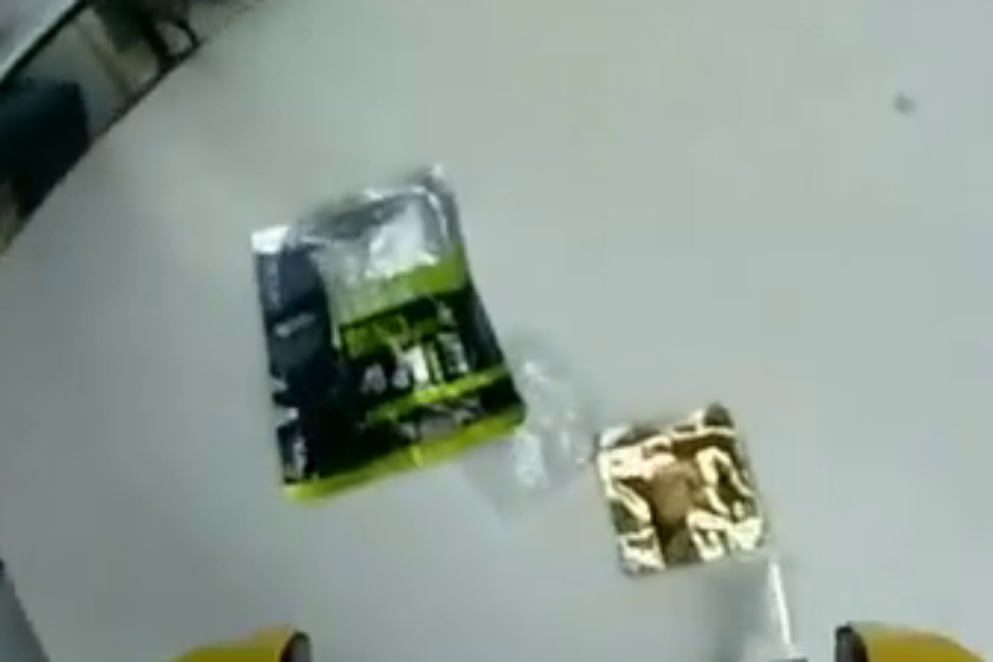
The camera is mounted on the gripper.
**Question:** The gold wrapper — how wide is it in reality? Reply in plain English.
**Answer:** To grasp the gold wrapper, the gripper must open about 6.3 centimetres.

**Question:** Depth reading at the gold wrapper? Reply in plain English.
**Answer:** The depth of the gold wrapper is 25.8 centimetres.

